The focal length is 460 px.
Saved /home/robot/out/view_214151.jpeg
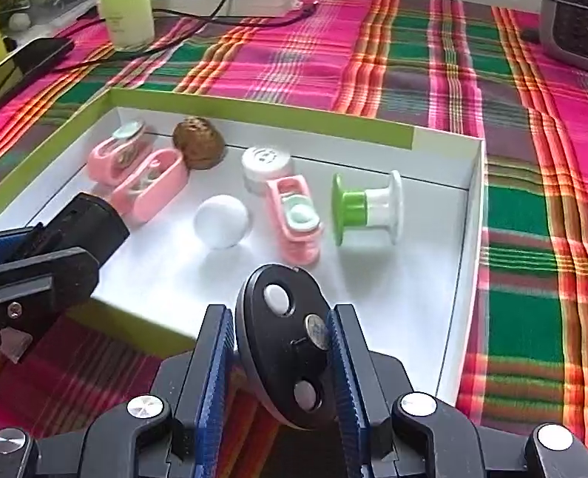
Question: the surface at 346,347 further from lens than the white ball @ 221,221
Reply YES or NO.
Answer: NO

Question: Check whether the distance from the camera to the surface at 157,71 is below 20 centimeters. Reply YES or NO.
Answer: NO

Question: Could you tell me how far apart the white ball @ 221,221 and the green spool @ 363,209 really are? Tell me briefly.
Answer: Best guess: 6.6 centimeters.

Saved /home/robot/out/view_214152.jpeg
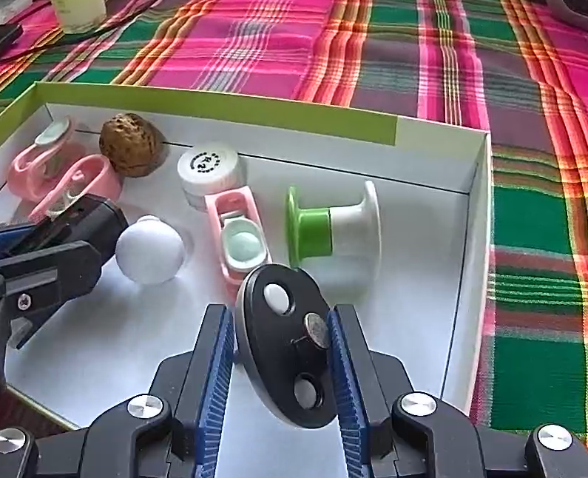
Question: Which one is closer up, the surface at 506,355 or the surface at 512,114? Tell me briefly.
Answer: The surface at 506,355.

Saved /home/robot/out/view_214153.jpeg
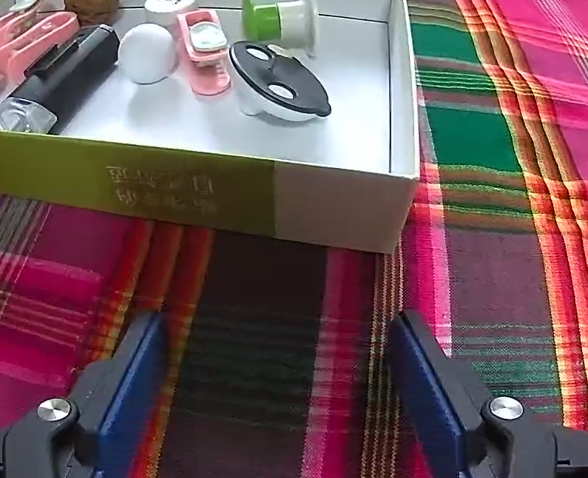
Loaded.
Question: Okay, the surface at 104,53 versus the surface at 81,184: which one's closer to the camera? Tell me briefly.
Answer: Should be the surface at 81,184.

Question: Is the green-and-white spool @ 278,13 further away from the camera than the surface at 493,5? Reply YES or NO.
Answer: NO

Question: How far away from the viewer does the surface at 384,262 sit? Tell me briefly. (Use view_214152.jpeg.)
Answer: The depth is 17.2 centimeters.

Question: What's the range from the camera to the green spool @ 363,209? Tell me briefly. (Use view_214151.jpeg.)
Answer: Approximately 20.5 centimeters.

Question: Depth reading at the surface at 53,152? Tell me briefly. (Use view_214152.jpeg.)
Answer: Looks like 20.4 centimeters.

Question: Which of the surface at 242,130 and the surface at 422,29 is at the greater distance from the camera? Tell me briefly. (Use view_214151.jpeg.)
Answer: The surface at 422,29 is farther.

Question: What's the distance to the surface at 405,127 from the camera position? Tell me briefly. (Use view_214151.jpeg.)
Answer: It's roughly 22.9 centimeters from the lens.

